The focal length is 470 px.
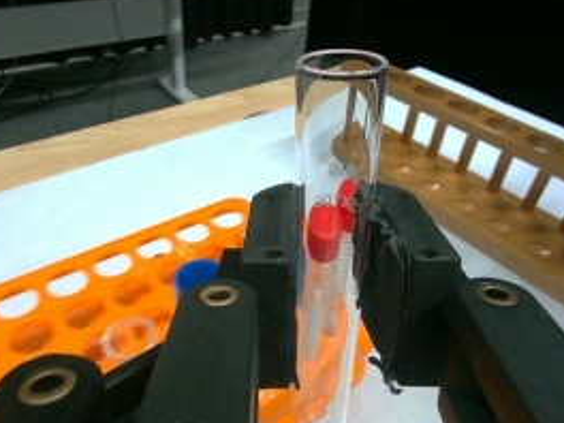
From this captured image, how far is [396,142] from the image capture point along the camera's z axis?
0.423 meters

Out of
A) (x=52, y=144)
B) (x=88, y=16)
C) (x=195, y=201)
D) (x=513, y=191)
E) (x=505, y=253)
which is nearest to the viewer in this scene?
(x=505, y=253)

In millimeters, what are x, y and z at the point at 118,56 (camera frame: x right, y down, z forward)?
(-758, -719, 2150)

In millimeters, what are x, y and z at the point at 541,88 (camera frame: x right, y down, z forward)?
(563, -266, 993)

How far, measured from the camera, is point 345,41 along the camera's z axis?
4.800ft

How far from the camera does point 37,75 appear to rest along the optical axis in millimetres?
1949

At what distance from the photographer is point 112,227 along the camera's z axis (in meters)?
0.325

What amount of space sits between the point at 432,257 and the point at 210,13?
2470 mm

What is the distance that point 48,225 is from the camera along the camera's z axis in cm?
32.2

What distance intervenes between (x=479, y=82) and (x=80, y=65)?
5.587ft

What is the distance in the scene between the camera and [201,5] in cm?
224.2

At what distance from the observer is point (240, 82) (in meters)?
2.036

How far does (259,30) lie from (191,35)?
44.7 centimetres

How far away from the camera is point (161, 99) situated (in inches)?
74.10

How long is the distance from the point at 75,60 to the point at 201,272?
7.394 feet

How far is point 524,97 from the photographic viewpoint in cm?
103.0

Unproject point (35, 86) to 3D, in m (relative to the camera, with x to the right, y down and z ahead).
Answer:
(-0.986, -0.500, 1.852)

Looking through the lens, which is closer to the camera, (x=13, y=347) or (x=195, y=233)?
(x=13, y=347)

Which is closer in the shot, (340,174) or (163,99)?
(340,174)

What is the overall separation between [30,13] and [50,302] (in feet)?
5.144

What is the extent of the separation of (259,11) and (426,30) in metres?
1.496

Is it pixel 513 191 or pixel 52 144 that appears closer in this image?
pixel 513 191

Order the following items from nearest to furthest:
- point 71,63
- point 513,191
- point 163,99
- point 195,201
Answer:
point 195,201
point 513,191
point 163,99
point 71,63
